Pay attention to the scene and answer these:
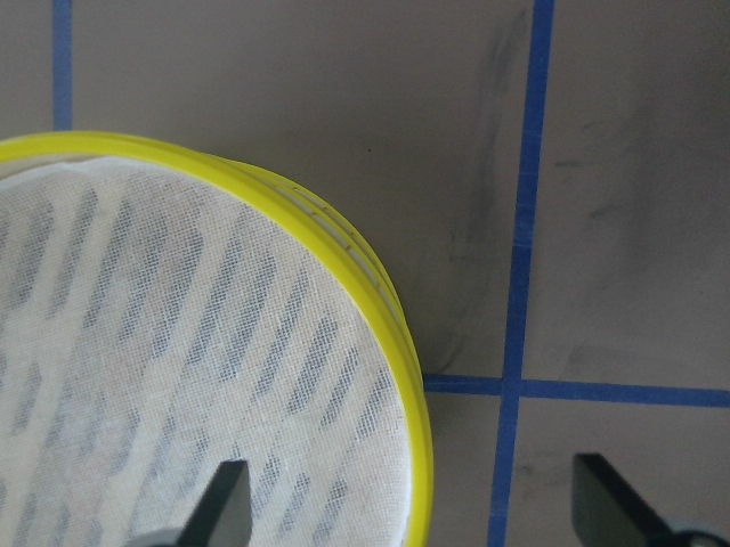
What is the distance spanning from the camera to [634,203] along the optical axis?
27.0 cm

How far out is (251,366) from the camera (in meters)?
0.198

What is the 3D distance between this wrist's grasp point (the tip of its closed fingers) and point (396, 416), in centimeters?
3.5

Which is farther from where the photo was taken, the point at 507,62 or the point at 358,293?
the point at 507,62

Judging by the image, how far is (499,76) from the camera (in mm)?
264

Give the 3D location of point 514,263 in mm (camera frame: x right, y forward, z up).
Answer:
(75, 276, 3)

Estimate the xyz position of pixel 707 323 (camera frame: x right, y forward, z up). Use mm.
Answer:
(177, 277, -28)

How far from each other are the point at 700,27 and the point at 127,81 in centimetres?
28.9

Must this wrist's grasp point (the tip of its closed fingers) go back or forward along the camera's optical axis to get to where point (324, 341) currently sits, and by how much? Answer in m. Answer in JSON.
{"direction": "forward", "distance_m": 0.035}

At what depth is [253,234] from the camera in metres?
0.189

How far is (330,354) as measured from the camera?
0.640 ft

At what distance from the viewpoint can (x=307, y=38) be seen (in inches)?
10.41

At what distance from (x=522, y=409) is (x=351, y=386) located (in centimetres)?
13.1

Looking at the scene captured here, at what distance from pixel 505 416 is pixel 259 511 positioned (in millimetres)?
144

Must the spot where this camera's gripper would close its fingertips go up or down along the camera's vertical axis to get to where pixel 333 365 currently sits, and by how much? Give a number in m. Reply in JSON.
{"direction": "up", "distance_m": 0.025}

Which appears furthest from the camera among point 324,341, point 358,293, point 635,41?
point 635,41

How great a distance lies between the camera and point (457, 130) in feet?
0.880

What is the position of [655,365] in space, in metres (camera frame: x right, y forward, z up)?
(0.151, 0.281, -0.051)

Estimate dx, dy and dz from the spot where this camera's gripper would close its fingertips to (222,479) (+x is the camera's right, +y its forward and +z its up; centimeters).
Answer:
(-4.8, -2.8, 0.8)

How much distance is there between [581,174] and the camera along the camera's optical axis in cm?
26.9

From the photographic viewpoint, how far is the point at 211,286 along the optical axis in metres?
0.194

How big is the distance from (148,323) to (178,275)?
0.022 meters

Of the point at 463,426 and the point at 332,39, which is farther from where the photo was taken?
the point at 463,426

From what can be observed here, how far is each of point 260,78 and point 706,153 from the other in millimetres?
229

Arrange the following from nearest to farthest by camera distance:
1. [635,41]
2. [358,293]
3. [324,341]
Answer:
[358,293]
[324,341]
[635,41]

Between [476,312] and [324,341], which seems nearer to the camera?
[324,341]

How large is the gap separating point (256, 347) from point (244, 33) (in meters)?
0.164
